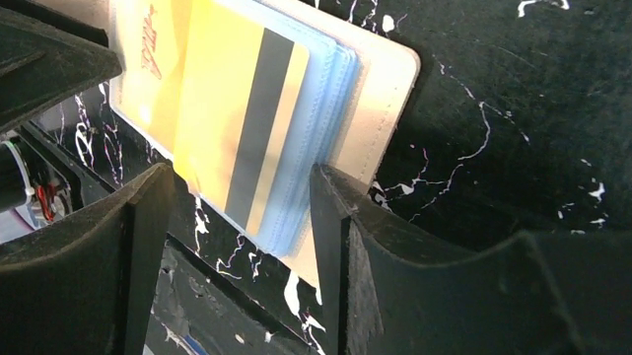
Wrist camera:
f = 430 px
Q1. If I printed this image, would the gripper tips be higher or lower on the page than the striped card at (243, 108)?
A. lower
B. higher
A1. A

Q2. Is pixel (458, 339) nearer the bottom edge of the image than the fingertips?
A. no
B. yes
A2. B

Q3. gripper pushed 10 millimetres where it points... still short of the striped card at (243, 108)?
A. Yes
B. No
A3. A

